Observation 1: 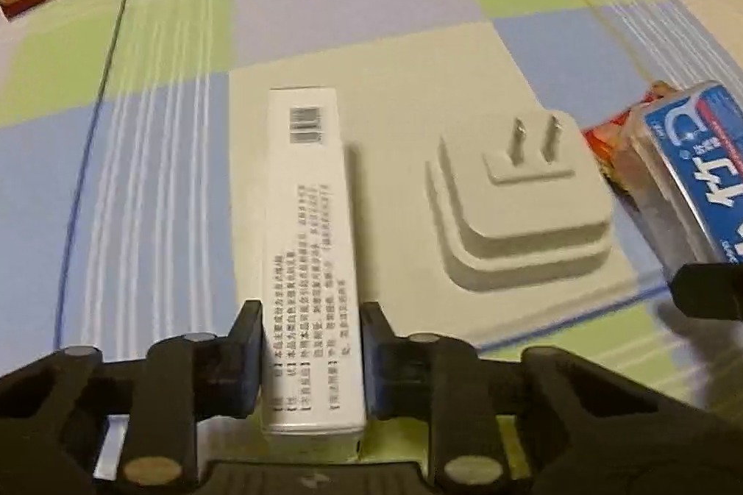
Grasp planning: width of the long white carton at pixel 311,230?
24 mm.
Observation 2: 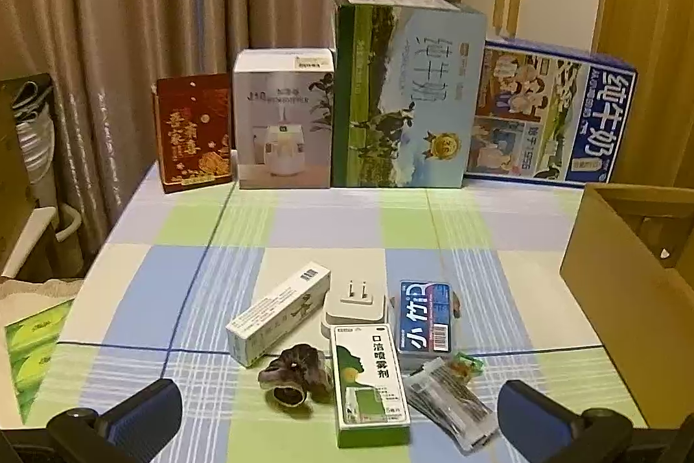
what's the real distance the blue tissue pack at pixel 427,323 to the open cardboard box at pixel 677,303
229 mm.
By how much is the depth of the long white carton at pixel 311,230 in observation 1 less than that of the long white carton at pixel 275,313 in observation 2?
287 mm.
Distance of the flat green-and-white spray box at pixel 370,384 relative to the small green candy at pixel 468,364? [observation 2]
105 mm.
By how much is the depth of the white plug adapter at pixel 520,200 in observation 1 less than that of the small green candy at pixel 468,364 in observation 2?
259 mm.
